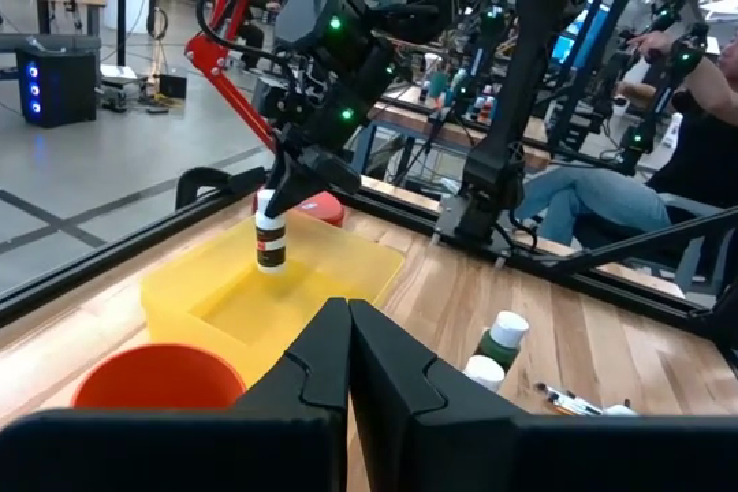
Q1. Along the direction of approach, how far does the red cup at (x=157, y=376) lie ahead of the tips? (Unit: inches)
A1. 4.9

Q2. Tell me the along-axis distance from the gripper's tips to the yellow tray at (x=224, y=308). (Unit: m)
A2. 0.337

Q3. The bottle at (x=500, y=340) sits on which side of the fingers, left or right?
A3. right

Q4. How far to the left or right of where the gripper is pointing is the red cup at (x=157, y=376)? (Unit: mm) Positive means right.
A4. -98

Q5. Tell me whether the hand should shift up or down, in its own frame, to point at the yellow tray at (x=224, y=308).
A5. down

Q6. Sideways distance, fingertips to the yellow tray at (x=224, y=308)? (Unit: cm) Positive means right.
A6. -9.9

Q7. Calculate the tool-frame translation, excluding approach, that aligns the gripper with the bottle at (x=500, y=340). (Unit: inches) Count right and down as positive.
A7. 6.6, 6.3

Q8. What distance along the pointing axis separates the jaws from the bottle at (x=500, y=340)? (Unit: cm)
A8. 25.5

